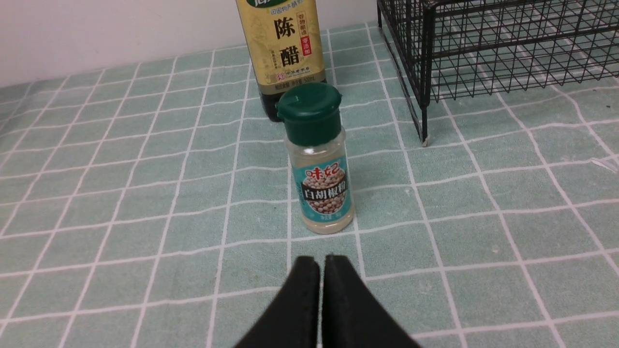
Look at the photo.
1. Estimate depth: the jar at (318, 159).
26.7 centimetres
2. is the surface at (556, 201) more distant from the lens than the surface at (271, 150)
no
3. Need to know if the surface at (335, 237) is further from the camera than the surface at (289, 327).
yes
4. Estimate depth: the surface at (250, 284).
28.5 centimetres
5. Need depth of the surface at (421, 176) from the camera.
33.7 centimetres
